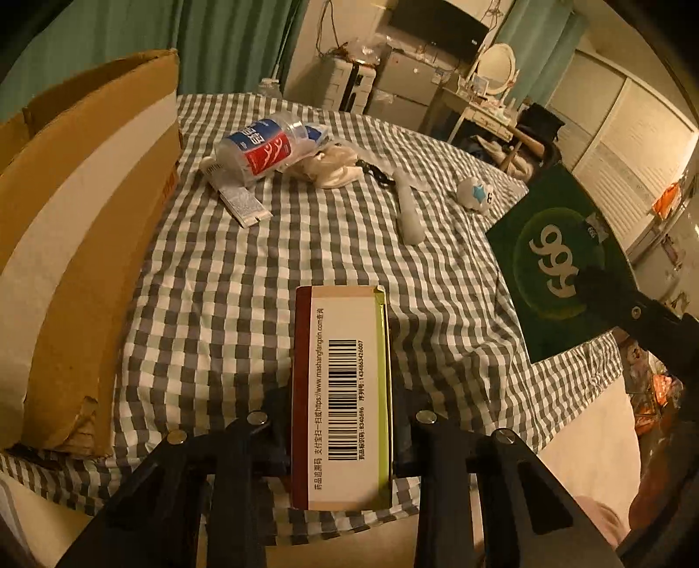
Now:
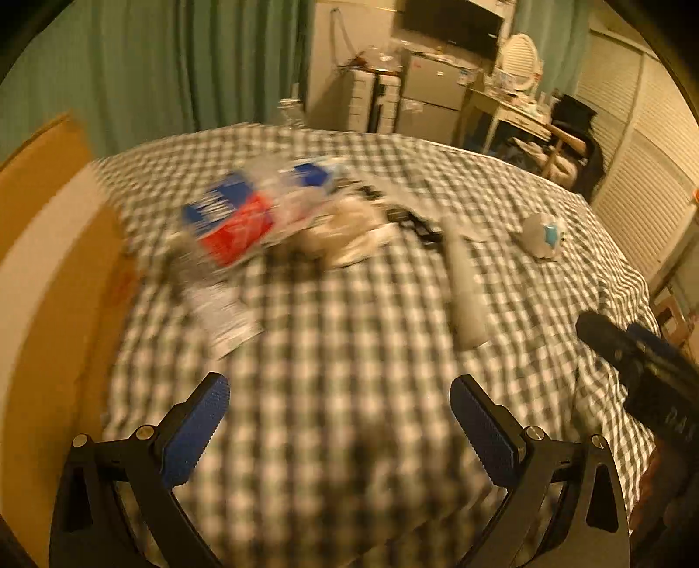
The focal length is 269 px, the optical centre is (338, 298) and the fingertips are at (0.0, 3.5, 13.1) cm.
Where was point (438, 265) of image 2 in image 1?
[390, 197]
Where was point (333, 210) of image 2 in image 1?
[325, 150]
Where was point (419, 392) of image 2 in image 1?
[378, 258]
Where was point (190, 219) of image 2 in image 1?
[234, 141]
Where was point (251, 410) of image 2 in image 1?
[268, 256]
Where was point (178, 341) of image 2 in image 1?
[212, 217]
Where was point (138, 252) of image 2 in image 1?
[178, 167]
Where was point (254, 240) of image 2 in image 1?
[278, 160]
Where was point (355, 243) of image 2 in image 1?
[337, 173]
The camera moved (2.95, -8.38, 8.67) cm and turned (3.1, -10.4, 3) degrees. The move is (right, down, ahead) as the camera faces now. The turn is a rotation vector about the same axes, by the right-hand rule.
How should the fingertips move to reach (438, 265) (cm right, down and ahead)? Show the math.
Match in image 1: (390, 197)
Lens distortion: too large to triangulate
Estimated depth ≈ 21.1 cm
Right of the camera ≈ 8.3 cm
Down from the camera ≈ -2.7 cm
From the fingertips = (right, down, depth) - fingertips = (8.3, -2.7, 21.1) - (0.0, 3.5, 13.1) = (8.3, -6.2, 8.0) cm
Would the fingertips close on that exact spot? no
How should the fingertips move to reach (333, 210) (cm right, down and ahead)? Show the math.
Match in image 1: (325, 150)
Lens distortion: too large to triangulate
Estimated depth ≈ 17.0 cm
Right of the camera = (x - centre x) * depth / focal length = (333 - 338) * 17.0 / 269 = -0.3 cm
Down from the camera = (y - centre y) * depth / focal length = (210 - 298) * 17.0 / 269 = -5.6 cm
From the fingertips = (right, down, depth) - fingertips = (-0.3, -5.6, 17.0) - (0.0, 3.5, 13.1) = (-0.3, -9.1, 3.9) cm
Would the fingertips close on that exact spot? no
